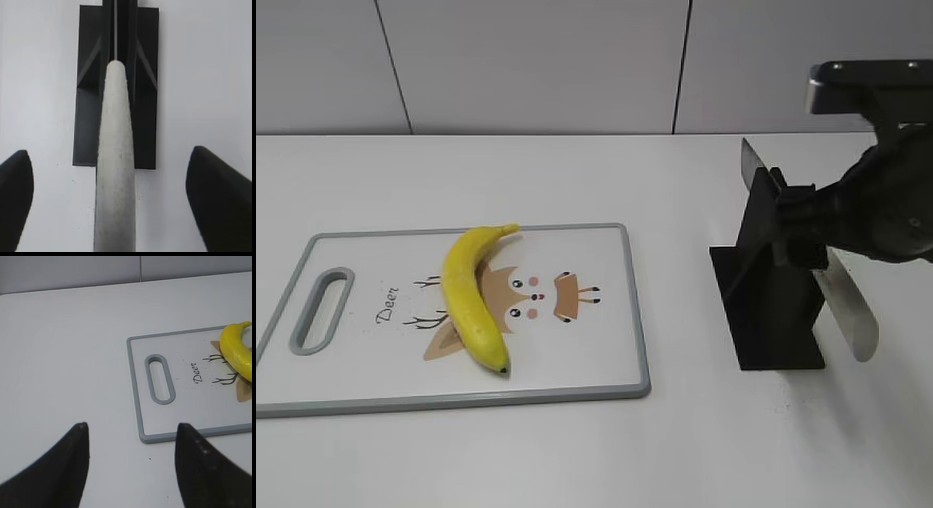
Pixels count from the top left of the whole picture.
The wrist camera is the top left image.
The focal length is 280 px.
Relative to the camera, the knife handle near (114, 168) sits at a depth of 0.129 m.
